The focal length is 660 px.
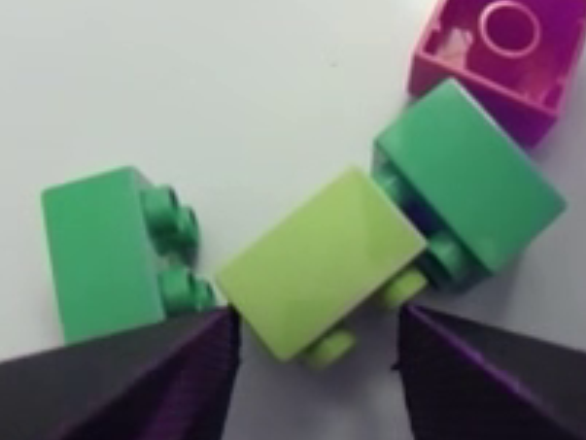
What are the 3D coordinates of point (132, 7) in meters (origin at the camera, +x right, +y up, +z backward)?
(-0.041, 0.053, -0.158)

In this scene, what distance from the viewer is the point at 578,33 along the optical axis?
124 mm

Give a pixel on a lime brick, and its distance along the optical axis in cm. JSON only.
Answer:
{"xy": [322, 263], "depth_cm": 10.8}

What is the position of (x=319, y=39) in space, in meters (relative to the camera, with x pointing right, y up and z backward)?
(0.006, 0.042, -0.151)

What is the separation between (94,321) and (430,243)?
59 millimetres

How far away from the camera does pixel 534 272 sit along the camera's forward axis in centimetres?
13.5

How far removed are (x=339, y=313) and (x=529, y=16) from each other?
0.073m

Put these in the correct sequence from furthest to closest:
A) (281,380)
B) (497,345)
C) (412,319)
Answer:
(281,380), (412,319), (497,345)

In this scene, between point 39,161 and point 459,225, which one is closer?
point 459,225

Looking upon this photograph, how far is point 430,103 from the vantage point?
11.2 centimetres

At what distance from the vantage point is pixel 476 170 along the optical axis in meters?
0.109

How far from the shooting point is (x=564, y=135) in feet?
0.463

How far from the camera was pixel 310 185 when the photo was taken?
0.144 m

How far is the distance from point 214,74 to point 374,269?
0.227 ft

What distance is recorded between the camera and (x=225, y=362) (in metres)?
0.105

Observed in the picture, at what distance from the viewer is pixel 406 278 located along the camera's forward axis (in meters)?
0.109

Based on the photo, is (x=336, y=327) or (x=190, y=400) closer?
(x=190, y=400)

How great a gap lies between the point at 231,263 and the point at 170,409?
0.037m
